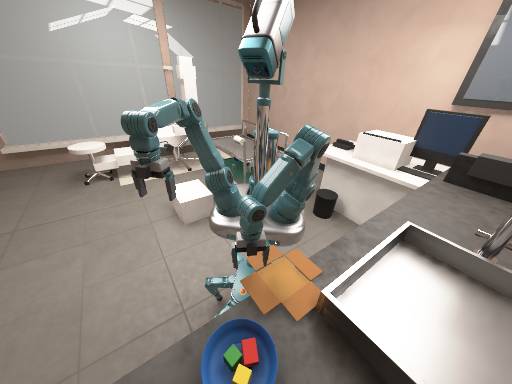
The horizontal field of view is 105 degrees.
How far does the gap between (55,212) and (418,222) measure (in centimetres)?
354.4

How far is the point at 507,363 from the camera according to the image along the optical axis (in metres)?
0.517

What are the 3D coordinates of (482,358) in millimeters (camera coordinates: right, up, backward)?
(607, -446, -524)

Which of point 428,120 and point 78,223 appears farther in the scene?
point 78,223

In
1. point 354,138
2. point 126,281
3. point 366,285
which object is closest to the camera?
point 366,285

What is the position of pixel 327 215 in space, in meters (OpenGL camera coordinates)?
(0.900, -0.296, -2.463)

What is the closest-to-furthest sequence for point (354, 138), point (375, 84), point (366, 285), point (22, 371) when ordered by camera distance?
point (366, 285) → point (22, 371) → point (375, 84) → point (354, 138)

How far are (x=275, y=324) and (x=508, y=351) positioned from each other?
25.34 inches

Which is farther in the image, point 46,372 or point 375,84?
point 375,84

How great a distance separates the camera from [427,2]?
2151mm

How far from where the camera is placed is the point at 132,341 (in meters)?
1.264

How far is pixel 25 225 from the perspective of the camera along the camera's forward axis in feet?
7.046

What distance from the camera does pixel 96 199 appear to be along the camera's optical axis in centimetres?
264.3

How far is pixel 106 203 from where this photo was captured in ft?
8.441

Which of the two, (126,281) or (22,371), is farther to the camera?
(126,281)

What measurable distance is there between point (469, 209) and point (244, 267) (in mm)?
1477

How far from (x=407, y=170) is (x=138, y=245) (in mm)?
2795

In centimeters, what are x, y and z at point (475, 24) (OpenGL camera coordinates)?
(216.3, 165.0, -192.8)

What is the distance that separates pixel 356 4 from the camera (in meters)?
2.693

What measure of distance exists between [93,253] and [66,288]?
360mm

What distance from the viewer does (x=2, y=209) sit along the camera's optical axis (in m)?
2.370

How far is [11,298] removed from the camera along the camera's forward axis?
146.4cm

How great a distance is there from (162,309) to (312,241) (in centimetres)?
150.9
